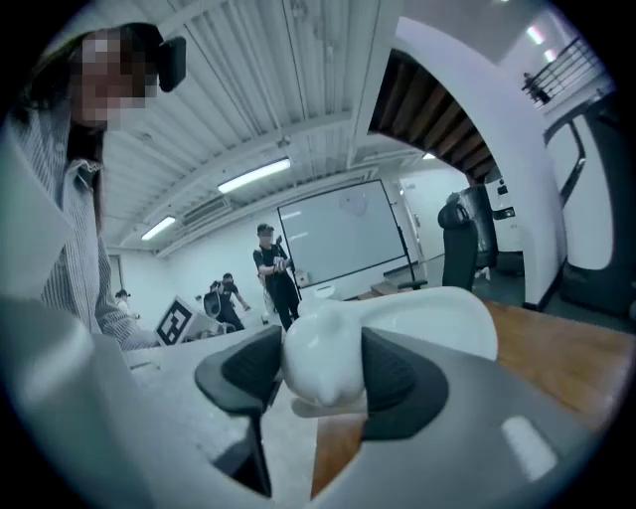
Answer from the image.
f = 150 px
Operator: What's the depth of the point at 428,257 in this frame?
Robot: approximately 314.8 cm
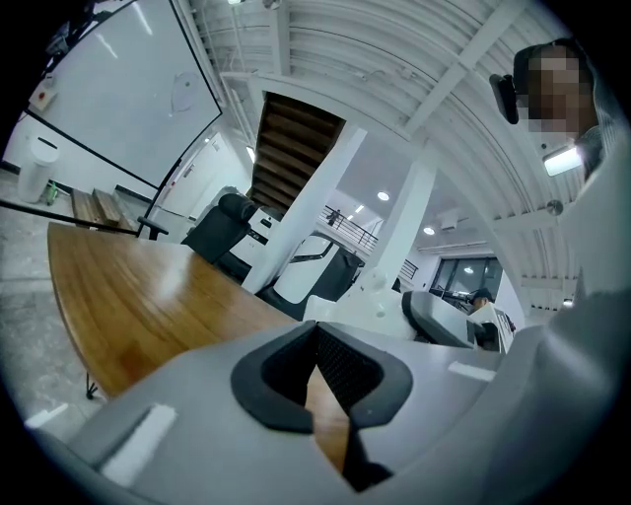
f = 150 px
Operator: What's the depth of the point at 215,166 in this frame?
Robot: approximately 303.5 cm
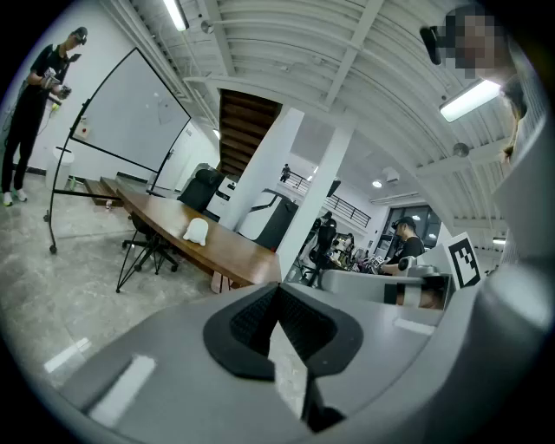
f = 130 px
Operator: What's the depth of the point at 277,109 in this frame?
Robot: approximately 194.3 cm
